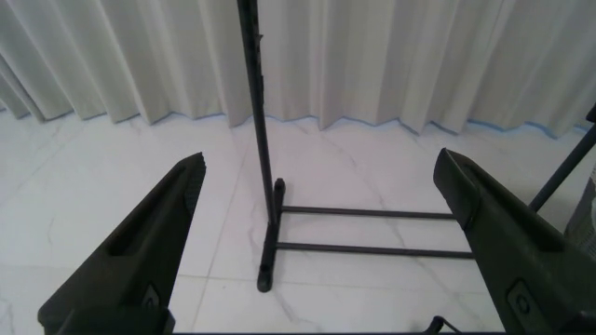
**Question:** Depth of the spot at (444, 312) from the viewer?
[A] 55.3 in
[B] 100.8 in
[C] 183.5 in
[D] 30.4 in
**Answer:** D

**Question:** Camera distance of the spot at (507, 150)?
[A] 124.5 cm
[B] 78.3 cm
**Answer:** A

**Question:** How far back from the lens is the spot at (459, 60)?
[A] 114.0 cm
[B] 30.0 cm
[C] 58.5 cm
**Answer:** A

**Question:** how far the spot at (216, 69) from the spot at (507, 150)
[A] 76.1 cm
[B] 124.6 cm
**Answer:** B

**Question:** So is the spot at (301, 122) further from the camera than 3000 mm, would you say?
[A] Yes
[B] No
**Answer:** B

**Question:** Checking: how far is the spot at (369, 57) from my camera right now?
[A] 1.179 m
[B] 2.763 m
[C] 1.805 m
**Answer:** A

